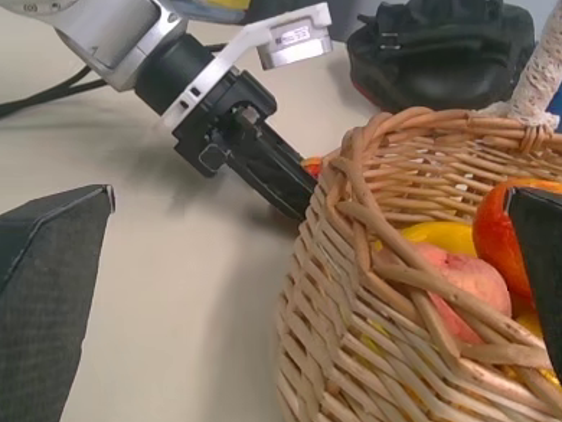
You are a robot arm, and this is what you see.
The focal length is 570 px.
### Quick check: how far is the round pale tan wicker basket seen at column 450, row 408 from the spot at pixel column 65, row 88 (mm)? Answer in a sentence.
The 3D distance between the round pale tan wicker basket seen at column 450, row 408 and the spot at pixel column 65, row 88 comes to 362 mm.

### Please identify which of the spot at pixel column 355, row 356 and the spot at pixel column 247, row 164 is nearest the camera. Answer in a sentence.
From the camera's viewpoint, the closer of the spot at pixel column 355, row 356 and the spot at pixel column 247, row 164 is the spot at pixel column 355, row 356.

